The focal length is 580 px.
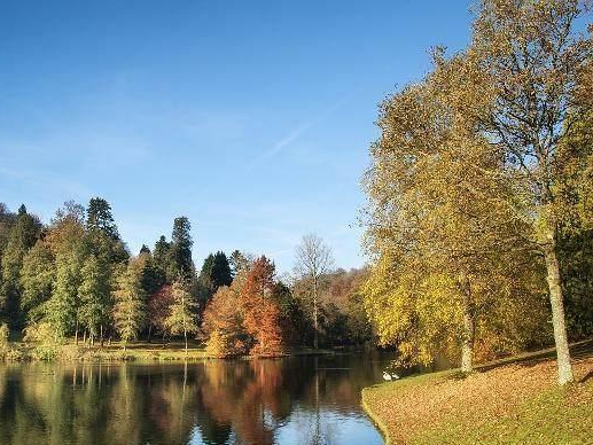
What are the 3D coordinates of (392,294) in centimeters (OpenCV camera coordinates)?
(527, 392, 3179)

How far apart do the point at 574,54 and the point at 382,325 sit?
1746 cm

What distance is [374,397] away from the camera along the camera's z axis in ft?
109

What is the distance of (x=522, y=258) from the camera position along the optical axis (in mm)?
26441

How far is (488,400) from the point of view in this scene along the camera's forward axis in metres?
21.8

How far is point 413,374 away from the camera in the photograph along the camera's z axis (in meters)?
44.8

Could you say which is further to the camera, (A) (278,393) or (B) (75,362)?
(B) (75,362)

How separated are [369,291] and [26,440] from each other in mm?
18943

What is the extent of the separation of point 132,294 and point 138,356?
837 cm

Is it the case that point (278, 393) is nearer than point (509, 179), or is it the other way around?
point (509, 179)

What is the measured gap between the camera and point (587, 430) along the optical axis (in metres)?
15.2

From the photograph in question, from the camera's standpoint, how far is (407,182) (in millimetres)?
28846

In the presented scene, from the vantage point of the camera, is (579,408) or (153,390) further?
(153,390)

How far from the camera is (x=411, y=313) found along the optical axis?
3188 centimetres

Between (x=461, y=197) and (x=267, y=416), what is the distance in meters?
17.5

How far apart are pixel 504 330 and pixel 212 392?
20.6 meters

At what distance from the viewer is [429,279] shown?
29.3m

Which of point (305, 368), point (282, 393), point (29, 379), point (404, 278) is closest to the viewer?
point (404, 278)

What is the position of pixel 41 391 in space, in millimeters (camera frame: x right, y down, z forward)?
(-18370, 12208, 41239)

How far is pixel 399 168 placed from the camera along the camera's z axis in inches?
1126

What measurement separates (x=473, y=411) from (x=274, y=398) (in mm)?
19748

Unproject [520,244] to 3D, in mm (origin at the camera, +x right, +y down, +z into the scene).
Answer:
(8081, 810, 21131)

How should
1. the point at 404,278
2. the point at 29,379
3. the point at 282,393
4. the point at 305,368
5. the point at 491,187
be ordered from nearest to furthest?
the point at 491,187 → the point at 404,278 → the point at 282,393 → the point at 29,379 → the point at 305,368
